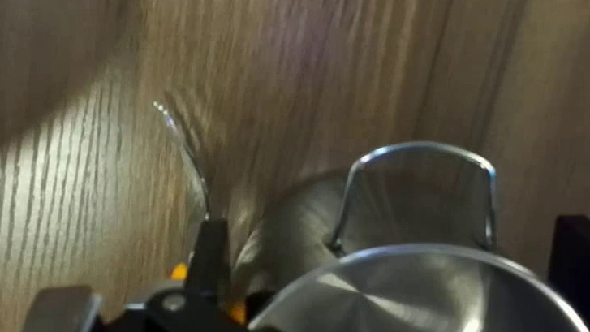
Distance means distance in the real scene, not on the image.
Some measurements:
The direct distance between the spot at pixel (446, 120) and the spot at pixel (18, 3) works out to 134mm.
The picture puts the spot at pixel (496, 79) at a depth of 183mm.
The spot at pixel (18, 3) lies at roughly 177mm from the camera.
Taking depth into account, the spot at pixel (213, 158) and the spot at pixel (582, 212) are 120mm apart.
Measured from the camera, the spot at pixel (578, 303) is 148mm away.
